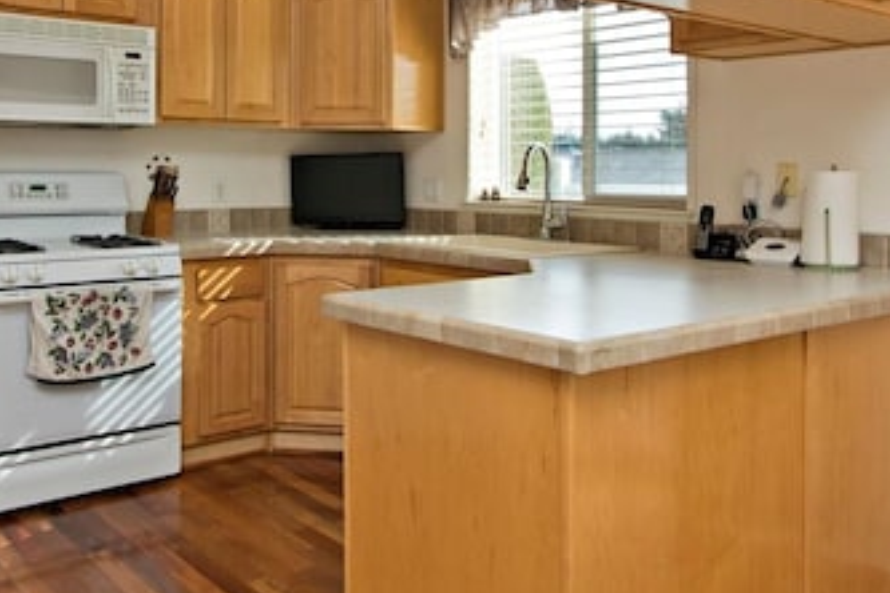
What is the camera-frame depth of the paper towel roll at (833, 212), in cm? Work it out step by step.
Edges: (830, 167), (830, 268)
Physical size across the line of sight ≈ 28.8 cm
Size in pixels = 268 - 167 = 101 px
Focal length ≈ 890 px
Distance = focal length * physical size / size in pixels = 890 * 28.8 / 101 = 253.8 cm
